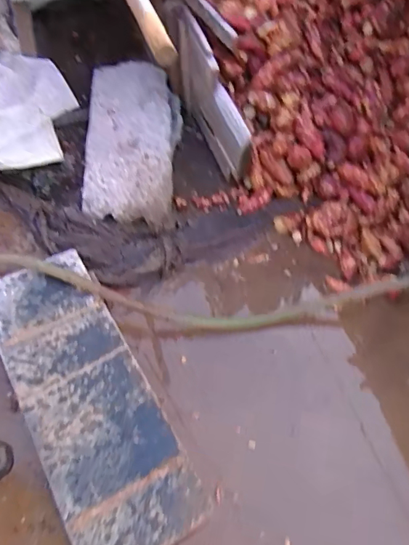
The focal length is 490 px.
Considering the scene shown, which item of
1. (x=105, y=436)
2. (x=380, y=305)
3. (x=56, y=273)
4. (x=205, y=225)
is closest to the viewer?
(x=105, y=436)

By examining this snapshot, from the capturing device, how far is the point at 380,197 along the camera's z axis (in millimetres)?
1727

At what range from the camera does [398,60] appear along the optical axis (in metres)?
1.78

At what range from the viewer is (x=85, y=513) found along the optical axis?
1.13 meters

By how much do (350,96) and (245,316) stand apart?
83.9 cm

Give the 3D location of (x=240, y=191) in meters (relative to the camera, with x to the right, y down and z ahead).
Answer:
(0.131, -0.298, 1.822)

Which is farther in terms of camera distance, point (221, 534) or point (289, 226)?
point (289, 226)

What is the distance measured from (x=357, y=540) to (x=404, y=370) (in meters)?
0.53

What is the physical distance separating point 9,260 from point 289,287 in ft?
2.94

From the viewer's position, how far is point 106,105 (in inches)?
72.94

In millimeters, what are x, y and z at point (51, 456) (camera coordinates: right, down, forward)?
(-379, 454, 1208)

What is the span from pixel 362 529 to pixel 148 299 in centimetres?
85.8

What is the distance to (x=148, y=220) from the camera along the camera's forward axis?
163.1cm

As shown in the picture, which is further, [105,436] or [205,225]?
[205,225]

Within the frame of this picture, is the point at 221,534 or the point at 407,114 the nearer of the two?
the point at 221,534

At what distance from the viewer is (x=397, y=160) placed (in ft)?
5.75

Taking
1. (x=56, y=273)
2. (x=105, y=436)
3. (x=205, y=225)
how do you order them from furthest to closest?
(x=205, y=225)
(x=56, y=273)
(x=105, y=436)

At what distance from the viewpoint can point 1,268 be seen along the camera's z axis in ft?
4.99

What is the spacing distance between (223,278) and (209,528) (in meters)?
0.73

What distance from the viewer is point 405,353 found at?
1581 mm

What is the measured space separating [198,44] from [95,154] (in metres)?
0.51

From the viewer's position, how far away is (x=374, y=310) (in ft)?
5.34

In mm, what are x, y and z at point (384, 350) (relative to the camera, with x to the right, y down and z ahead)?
(570, 245, 1604)
